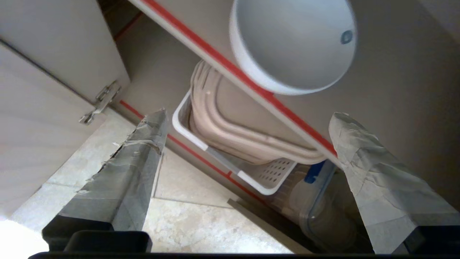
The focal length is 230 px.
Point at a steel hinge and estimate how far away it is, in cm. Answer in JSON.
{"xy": [106, 95], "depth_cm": 48.5}
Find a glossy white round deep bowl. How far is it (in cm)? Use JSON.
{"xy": [293, 35], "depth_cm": 23.0}
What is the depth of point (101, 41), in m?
0.346
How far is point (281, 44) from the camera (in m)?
0.225
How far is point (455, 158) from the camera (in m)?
0.314
